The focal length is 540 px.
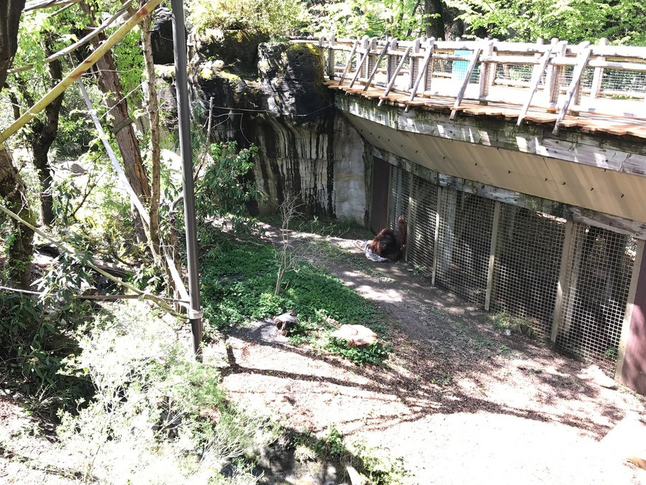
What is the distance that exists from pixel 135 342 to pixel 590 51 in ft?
23.9

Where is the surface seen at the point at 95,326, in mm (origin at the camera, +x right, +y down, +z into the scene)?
(-2940, 1083, 6959)

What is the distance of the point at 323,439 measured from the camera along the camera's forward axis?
7.91 meters

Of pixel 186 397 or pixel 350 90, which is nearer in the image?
pixel 186 397

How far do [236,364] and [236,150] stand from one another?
8.99 m

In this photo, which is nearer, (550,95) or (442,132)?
(550,95)

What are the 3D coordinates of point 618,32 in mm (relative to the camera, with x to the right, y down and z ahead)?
(9674, -6897, 18076)

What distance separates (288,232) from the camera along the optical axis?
16.3 metres

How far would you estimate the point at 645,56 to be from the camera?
7346mm

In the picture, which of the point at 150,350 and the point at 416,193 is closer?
the point at 150,350

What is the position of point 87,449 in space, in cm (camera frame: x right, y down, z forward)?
(-241, 213, 549)

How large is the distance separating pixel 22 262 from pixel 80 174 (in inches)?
150

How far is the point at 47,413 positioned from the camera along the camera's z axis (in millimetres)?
7726

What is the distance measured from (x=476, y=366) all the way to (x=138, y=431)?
6559 mm

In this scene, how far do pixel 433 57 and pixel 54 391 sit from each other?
892cm

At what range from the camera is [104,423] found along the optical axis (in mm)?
5420

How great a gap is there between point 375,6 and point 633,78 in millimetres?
11221

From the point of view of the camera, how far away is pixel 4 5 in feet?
6.64

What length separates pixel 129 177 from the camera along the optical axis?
1106 centimetres

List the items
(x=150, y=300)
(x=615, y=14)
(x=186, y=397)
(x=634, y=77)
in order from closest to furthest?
(x=186, y=397) < (x=150, y=300) < (x=634, y=77) < (x=615, y=14)

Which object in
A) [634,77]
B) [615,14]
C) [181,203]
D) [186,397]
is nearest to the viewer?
[186,397]

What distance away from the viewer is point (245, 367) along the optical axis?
951 cm

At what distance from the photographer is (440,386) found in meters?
9.35
